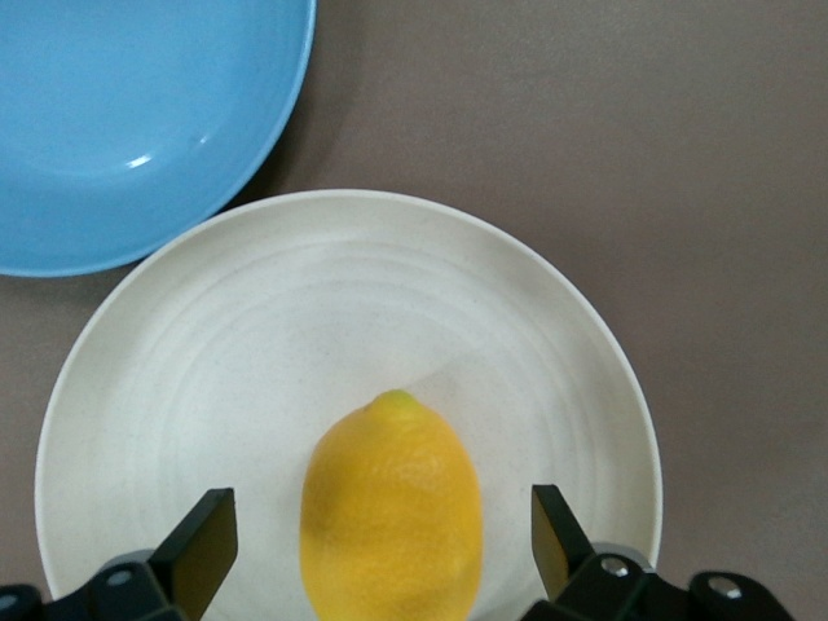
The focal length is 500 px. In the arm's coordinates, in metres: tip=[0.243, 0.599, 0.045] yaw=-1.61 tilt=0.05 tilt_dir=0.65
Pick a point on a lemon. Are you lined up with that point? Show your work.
Lemon: pixel (390, 506)
Spot straight below the gripper: (384, 494)
Error right in the image: about 0.002 m
Error up in the image: about -0.003 m
Image right, in the arm's axes = (cos(yaw), sin(yaw)) = (cos(-1.61), sin(-1.61)) = (-0.039, -0.999)
Image up, in the arm's axes = (-sin(yaw), cos(yaw)) = (0.999, -0.039)
Move = error right * image right + error up * image up = 0.002 * (-0.039, -0.999) + (-0.003) * (0.999, -0.039) = (-0.003, -0.002) m
Goal = tip + move = (0.243, 0.599) + (-0.003, -0.002) = (0.240, 0.597) m
Length of the move = sqrt((-0.003)^2 + (-0.002)^2) = 0.004 m
Lined up (within 0.02 m)? 0.004 < 0.02, so yes
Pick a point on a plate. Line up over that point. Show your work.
Plate: pixel (324, 311)
Spot straight below the gripper: (384, 494)
Error right in the image: about -0.025 m
Error up in the image: about 0.058 m
Image right, in the arm's axes = (cos(yaw), sin(yaw)) = (cos(-1.61), sin(-1.61)) = (-0.039, -0.999)
Image up, in the arm's axes = (-sin(yaw), cos(yaw)) = (0.999, -0.039)
Move = error right * image right + error up * image up = -0.025 * (-0.039, -0.999) + 0.058 * (0.999, -0.039) = (0.059, 0.023) m
Goal = tip + move = (0.243, 0.599) + (0.059, 0.023) = (0.302, 0.622) m
Length of the move = sqrt(0.059^2 + 0.023^2) = 0.063 m
Lined up already (within 0.02 m)? 0.063 >= 0.02, so no
